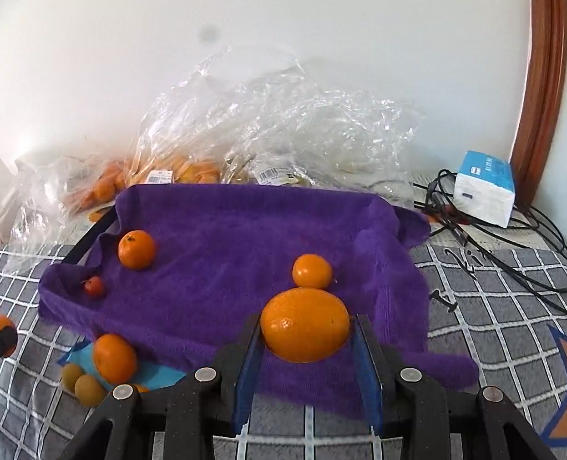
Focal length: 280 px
Is pixel column 506, row 197 in excess of 60 centimetres from the lens? Reply YES or NO.
NO
Could you tell me how far apart pixel column 469, row 294 and pixel column 360, row 163 really are in cm?
23.7 centimetres
In this image, which is closer: pixel column 419, row 160 or pixel column 399, row 432?
Pixel column 399, row 432
Between pixel column 306, row 456 and pixel column 419, row 160, how far is it in cm?
46.7 centimetres
